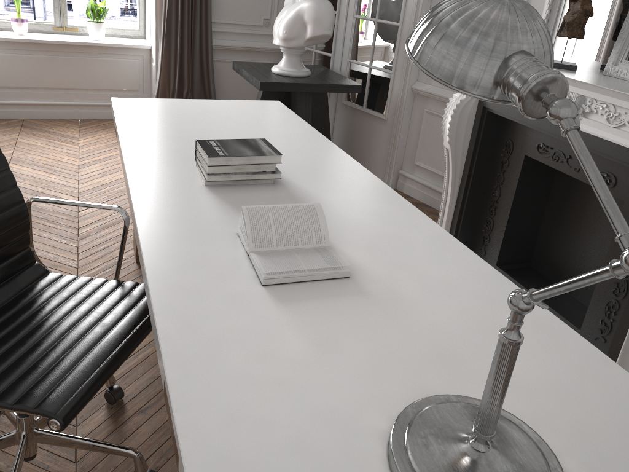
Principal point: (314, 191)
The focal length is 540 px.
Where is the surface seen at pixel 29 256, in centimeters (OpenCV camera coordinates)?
(-86, 19, 163)

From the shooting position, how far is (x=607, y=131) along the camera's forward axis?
2.21 metres

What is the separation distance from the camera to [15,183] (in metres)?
1.55

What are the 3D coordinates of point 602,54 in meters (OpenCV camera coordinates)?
(1.41, -0.67, 2.65)

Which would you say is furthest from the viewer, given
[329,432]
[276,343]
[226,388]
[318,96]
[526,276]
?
[318,96]

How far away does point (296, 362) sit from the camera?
104 cm

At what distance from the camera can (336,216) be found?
66.6 inches

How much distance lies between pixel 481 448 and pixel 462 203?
2.39m

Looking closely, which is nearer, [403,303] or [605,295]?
[403,303]

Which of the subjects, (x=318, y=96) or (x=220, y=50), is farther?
(x=220, y=50)

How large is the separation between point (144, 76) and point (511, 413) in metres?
4.71

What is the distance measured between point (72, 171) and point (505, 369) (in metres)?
3.59

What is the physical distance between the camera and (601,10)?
2647 millimetres

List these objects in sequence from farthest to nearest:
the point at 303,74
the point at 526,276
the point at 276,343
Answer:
the point at 303,74 > the point at 526,276 > the point at 276,343

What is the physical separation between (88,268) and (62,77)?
8.99 feet

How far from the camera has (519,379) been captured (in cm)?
106

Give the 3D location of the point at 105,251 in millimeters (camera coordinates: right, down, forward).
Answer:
(-1077, 309, 2804)

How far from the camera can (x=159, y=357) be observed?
1059 mm

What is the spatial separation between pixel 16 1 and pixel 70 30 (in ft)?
1.61

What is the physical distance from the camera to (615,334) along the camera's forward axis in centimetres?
224

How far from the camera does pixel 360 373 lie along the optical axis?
1.03 metres

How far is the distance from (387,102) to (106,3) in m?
5.26

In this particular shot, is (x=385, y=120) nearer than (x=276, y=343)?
No
